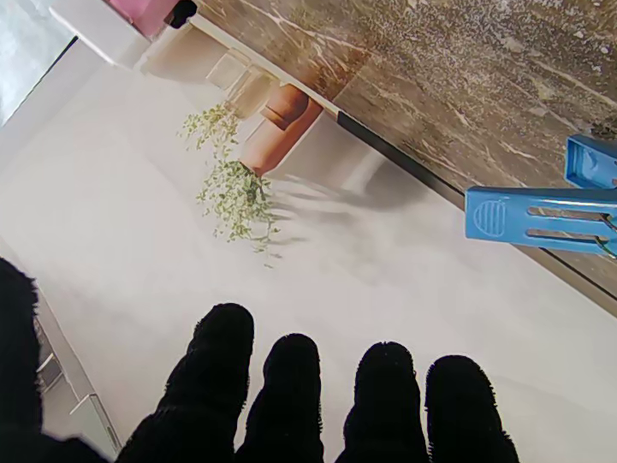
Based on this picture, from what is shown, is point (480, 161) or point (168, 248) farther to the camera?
point (168, 248)

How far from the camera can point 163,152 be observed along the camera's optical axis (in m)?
0.846

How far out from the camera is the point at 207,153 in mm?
816

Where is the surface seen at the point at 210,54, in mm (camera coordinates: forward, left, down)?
(865, 184, -331)

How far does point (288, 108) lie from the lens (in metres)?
0.753

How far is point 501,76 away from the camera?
0.968ft

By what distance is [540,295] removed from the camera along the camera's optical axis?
593mm

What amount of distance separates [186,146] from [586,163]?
2.218 ft

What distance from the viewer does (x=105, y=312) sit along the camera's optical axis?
79.1 cm

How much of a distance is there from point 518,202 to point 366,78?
10.20 inches

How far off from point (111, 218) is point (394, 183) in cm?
51.8

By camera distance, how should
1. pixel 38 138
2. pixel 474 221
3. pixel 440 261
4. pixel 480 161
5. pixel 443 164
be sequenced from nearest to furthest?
pixel 474 221 < pixel 480 161 < pixel 443 164 < pixel 440 261 < pixel 38 138

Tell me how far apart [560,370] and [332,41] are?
43.5 cm

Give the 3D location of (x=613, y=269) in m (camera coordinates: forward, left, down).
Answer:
(0.445, -0.261, 0.033)

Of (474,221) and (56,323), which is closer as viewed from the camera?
(474,221)

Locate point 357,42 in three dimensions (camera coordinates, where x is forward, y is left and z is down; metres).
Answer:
(0.396, -0.038, -0.155)

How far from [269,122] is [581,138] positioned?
1.778 feet

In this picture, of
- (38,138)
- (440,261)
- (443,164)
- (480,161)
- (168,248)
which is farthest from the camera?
(38,138)

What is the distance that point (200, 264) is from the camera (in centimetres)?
76.4

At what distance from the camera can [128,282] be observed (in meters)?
0.797

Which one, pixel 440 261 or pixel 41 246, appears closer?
pixel 440 261

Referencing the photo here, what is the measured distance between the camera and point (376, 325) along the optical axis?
0.642 metres

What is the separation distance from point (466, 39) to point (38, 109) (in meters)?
1.007
